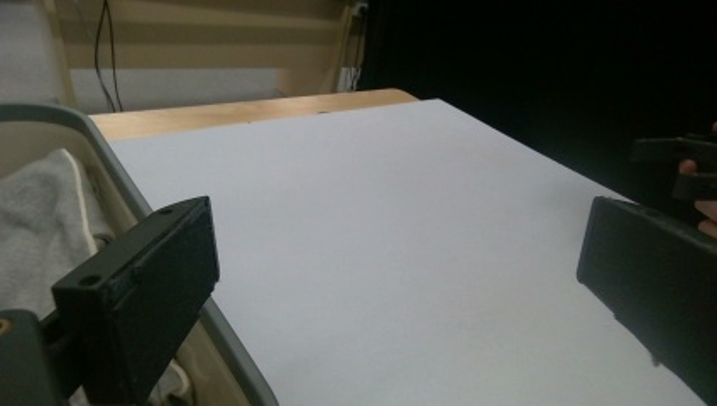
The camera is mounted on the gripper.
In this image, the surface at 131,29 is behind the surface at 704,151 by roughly 90.3 centimeters.
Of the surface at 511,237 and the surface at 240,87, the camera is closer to the surface at 511,237.
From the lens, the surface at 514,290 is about 32.0 centimeters away.
